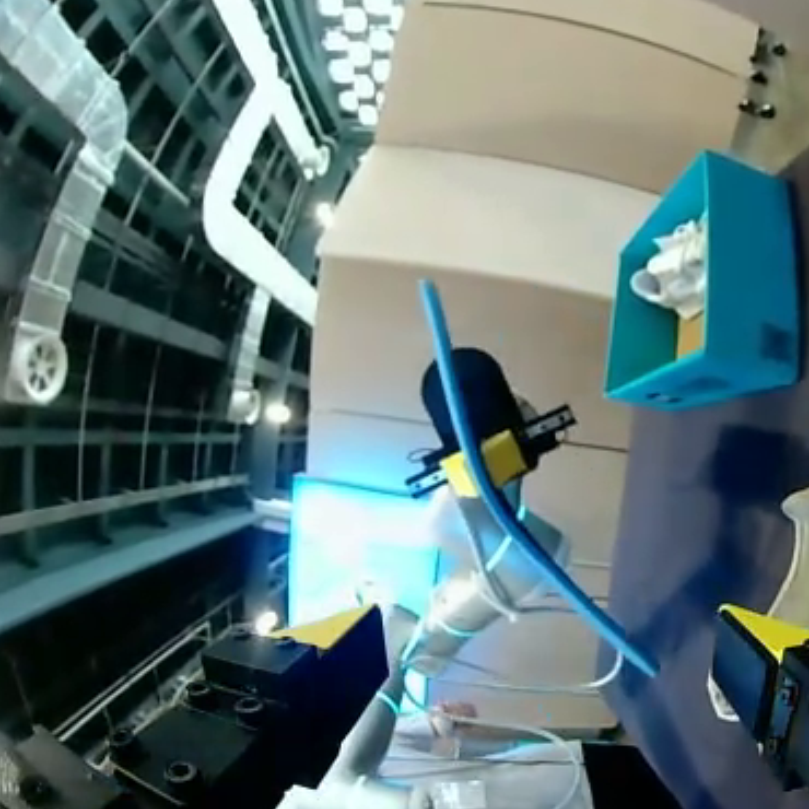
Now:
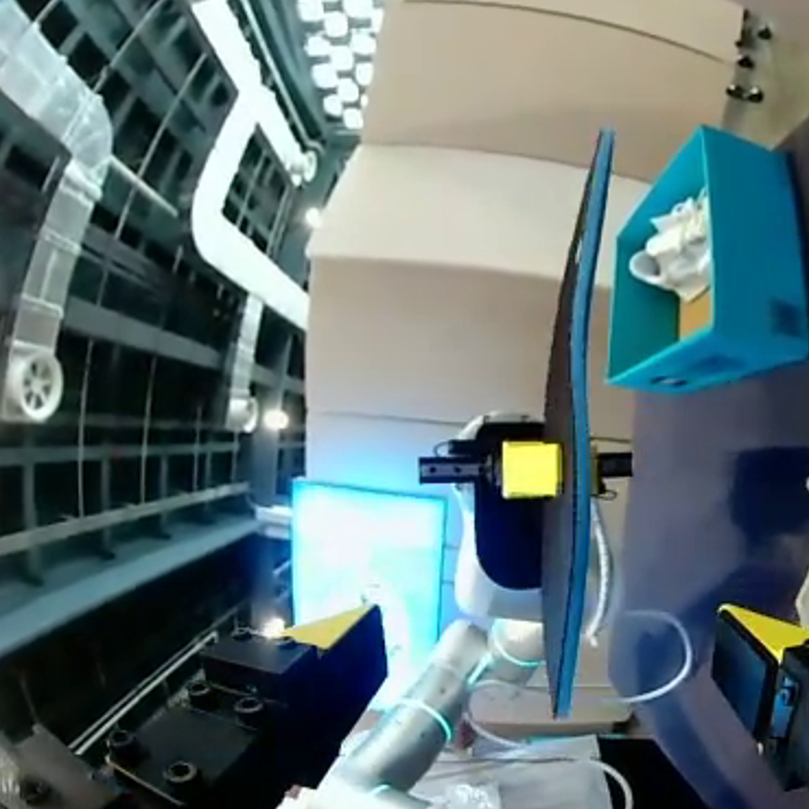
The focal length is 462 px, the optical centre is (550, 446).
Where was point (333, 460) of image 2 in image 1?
[335, 457]
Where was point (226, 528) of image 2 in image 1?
[223, 519]
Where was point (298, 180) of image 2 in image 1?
[310, 174]
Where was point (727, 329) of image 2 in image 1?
[718, 351]
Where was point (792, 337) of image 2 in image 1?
[781, 362]
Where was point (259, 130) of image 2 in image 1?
[273, 122]
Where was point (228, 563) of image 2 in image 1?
[223, 553]
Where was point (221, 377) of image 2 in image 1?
[225, 368]
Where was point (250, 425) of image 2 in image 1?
[252, 417]
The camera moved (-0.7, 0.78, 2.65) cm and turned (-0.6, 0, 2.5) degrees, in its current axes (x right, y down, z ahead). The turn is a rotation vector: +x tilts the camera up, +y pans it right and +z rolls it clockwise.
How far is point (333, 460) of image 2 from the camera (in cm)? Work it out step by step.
Match in image 1: (335, 457)
Lens distortion: too large to triangulate
Depth ≈ 193.4 cm
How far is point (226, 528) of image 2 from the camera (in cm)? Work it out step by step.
Match in image 1: (223, 519)
Lens distortion: too large to triangulate
Depth ≈ 521.0 cm
